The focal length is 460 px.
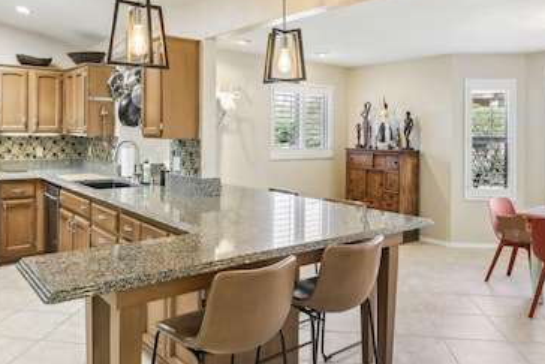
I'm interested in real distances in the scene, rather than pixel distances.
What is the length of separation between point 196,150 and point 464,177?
374 cm

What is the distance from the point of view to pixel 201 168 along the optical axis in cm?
371

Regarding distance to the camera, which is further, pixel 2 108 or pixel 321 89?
pixel 321 89

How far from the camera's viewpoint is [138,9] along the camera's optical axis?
206 cm

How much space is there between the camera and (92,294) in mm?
1481

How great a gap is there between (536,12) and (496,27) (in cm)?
55

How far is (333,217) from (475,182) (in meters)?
3.96

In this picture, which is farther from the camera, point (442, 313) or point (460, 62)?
point (460, 62)

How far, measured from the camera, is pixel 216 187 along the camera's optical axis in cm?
362

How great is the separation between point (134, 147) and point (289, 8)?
2585 mm

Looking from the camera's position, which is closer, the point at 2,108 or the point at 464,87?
the point at 2,108

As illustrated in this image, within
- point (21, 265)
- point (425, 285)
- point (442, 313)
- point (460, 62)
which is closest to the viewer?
point (21, 265)

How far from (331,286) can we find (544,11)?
3.18 m

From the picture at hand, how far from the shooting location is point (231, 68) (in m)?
5.62

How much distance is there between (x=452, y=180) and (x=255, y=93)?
271 cm

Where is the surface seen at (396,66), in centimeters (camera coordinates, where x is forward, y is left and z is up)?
(639, -171, 162)

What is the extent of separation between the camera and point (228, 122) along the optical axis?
570 cm

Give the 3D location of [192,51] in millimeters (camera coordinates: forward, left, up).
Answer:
(3631, 651, 1059)

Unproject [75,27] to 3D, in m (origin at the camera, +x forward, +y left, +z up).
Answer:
(4.92, 2.20, 1.72)

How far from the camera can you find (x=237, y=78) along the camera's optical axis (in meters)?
5.68

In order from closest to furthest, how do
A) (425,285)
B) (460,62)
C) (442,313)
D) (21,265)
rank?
1. (21,265)
2. (442,313)
3. (425,285)
4. (460,62)

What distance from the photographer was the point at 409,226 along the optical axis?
2.54 metres

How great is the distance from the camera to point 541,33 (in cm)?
456
